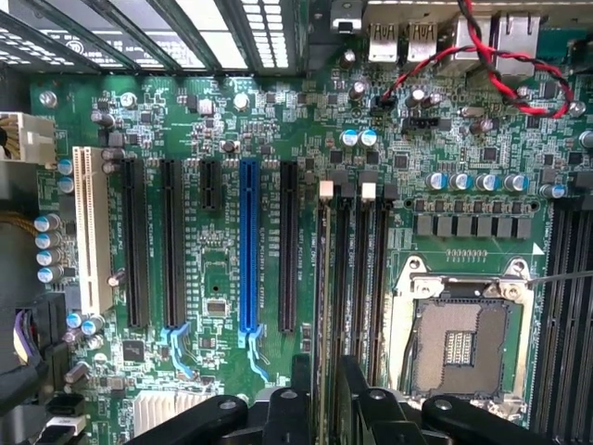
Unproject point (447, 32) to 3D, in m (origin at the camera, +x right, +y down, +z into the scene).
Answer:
(0.069, -0.088, 0.164)

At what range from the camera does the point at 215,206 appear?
18.7 centimetres

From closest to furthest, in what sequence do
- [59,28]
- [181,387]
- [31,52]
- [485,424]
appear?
1. [485,424]
2. [59,28]
3. [31,52]
4. [181,387]

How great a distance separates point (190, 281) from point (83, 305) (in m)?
0.054

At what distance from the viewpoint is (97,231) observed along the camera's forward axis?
186mm

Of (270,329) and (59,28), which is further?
(270,329)

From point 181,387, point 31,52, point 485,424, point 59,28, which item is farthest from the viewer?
point 181,387

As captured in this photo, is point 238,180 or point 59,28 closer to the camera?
point 59,28

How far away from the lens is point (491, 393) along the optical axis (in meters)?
0.204

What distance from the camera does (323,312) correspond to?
20.0 centimetres

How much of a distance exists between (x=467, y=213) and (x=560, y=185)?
4.7 centimetres

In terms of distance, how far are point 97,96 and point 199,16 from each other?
9.7 centimetres

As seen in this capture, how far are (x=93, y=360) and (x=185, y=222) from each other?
3.87 inches

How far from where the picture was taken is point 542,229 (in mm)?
193

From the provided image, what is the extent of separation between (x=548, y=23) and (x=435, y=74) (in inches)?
1.95

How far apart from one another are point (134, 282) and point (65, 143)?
0.082 m

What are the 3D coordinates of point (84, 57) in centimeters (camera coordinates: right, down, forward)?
(-9.7, -7.8, 16.6)

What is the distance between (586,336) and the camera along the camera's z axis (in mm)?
197

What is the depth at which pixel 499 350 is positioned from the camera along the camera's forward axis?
20.0cm

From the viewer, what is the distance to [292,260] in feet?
0.636

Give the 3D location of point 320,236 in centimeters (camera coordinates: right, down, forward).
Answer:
(1.3, 0.5, 19.5)

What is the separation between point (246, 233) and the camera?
7.43 inches

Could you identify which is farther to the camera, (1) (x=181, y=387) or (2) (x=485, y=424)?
(1) (x=181, y=387)
